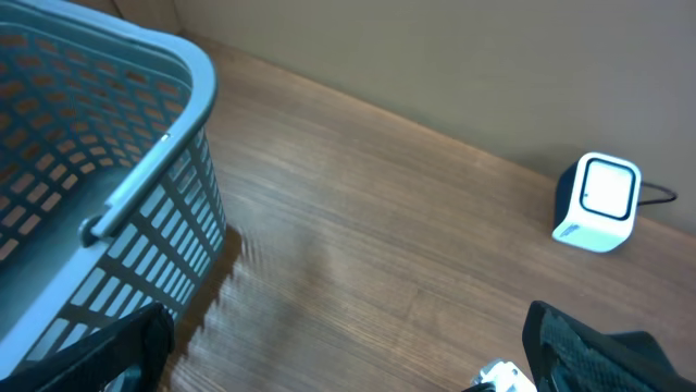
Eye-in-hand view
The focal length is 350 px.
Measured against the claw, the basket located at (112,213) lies left.
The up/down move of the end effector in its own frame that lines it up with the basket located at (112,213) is 3.2 centimeters down.
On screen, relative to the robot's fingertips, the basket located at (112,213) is higher.
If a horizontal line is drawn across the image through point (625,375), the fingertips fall above it.
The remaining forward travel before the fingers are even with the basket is 11.7 centimeters.
